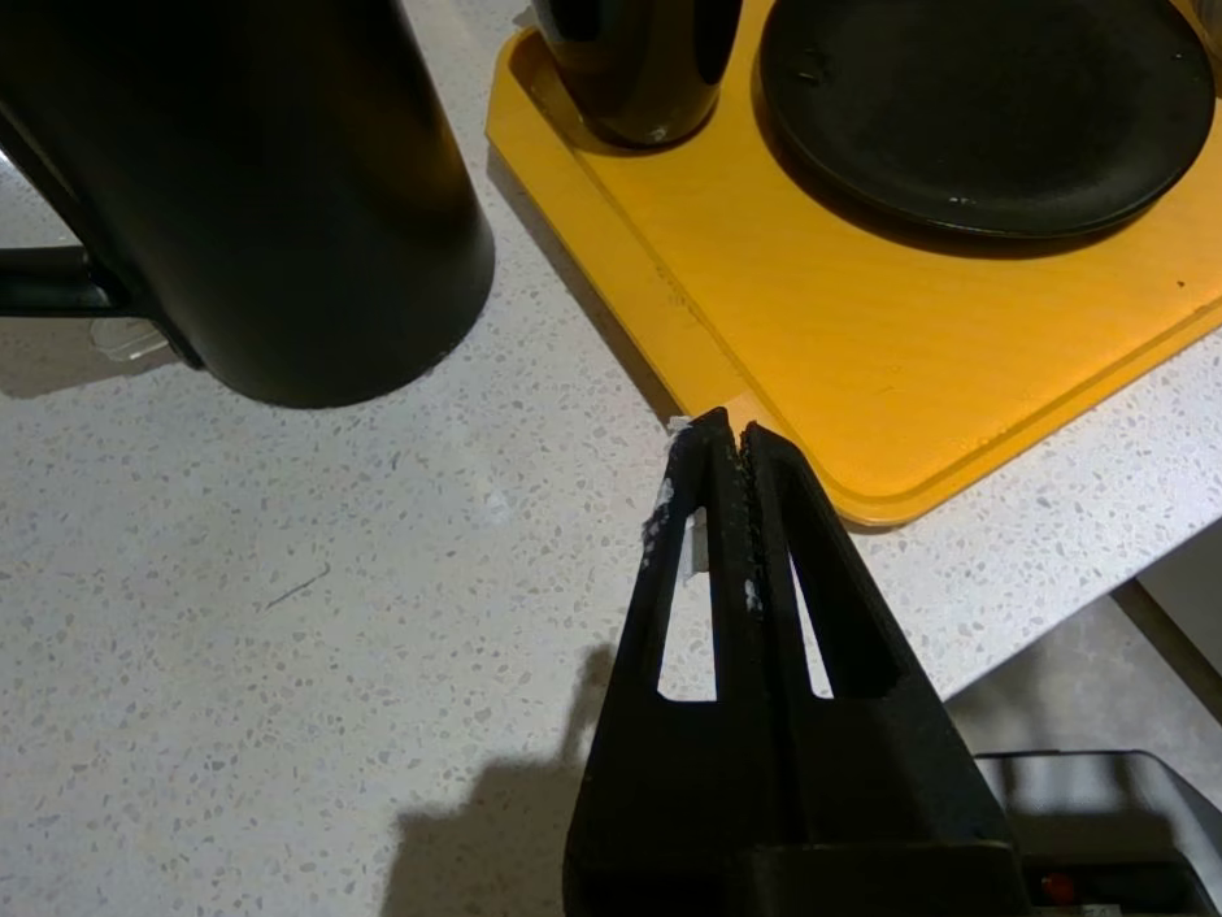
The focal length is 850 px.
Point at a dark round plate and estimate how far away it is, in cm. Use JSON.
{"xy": [1000, 114], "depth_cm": 39.9}
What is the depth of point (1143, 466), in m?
0.330
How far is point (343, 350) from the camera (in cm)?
33.0
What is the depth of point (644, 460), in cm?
33.6
